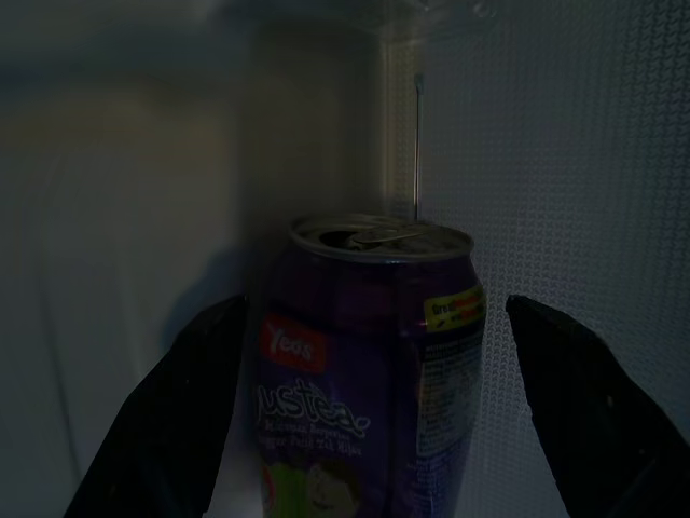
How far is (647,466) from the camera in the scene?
0.207 feet
